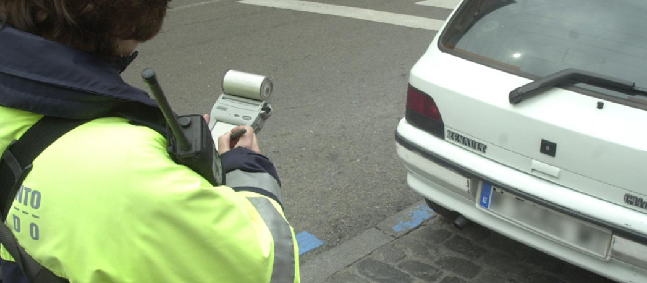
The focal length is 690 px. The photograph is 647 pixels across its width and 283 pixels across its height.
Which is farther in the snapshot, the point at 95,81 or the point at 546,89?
the point at 546,89

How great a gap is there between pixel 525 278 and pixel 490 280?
0.58 feet

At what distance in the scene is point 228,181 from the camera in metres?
1.51

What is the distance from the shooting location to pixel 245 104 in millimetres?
1920

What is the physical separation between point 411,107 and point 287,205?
1.17m

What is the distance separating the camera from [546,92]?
2.78 m

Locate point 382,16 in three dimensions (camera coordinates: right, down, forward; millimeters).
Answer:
(754, -1592, 8810)

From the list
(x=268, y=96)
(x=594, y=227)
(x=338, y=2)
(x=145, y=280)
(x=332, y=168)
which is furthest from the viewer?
(x=338, y=2)

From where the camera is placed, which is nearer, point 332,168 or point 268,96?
point 268,96

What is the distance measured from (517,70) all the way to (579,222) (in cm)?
68

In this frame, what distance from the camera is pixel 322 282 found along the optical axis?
3.33m

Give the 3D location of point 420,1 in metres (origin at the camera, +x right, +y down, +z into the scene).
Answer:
(1.33, -1.92, 9.52)

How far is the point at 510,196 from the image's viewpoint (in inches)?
113

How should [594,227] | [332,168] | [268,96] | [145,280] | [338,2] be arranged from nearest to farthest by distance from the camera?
[145,280] → [268,96] → [594,227] → [332,168] → [338,2]

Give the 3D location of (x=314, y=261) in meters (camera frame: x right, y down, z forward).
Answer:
(-0.04, 0.61, 3.53)

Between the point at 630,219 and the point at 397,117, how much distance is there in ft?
9.84

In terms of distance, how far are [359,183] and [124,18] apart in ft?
10.3

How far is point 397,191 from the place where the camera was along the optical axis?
4302 millimetres

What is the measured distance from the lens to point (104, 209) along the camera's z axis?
1198mm

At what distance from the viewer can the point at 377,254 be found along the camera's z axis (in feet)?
11.7

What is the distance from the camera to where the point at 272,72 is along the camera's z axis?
6.64 meters

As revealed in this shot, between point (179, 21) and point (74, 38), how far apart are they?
762cm

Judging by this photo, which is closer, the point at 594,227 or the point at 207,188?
the point at 207,188
